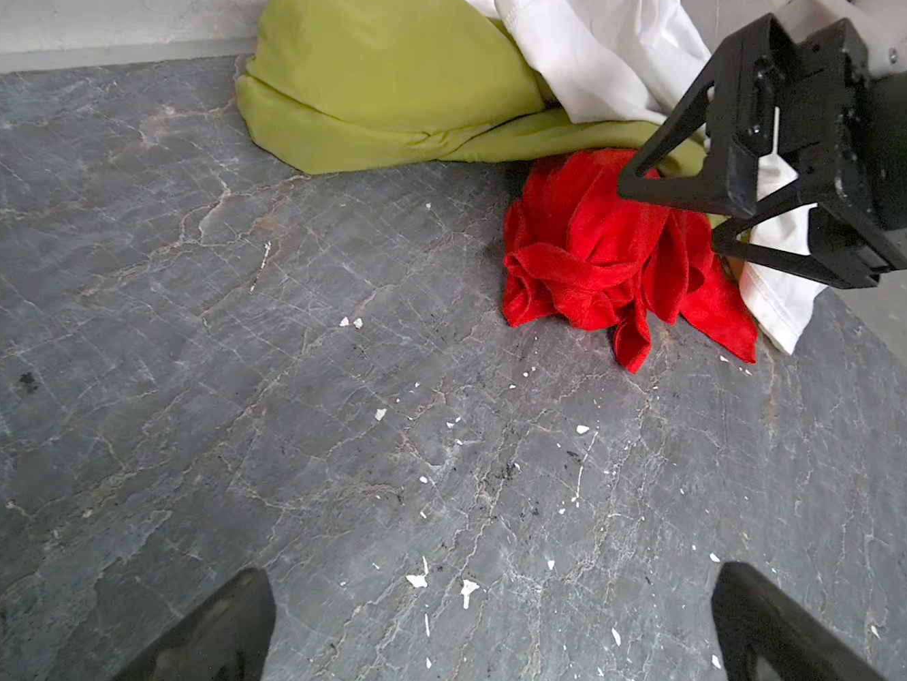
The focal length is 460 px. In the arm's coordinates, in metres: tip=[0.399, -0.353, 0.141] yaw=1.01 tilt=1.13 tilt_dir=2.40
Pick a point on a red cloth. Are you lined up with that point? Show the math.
Red cloth: pixel (599, 263)
Where the gripper would land if it went straight down: (385, 657)
Offset right in the image: about 0.097 m
Offset up in the image: about 0.188 m
Image right, in the arm's axes = (cos(yaw), sin(yaw)) = (cos(1.01), sin(1.01)) = (0.532, 0.847)
Image up, in the arm's axes = (-sin(yaw), cos(yaw)) = (-0.847, 0.532)
Move = offset right * image right + offset up * image up = 0.097 * (0.532, 0.847) + 0.188 * (-0.847, 0.532) = (-0.108, 0.182) m
Target = tip + move = (0.399, -0.353) + (-0.108, 0.182) = (0.291, -0.171) m
Distance to move = sqrt((-0.108)^2 + 0.182^2) = 0.212 m
Lined up (within 0.02 m)? 0.212 >= 0.02, so no
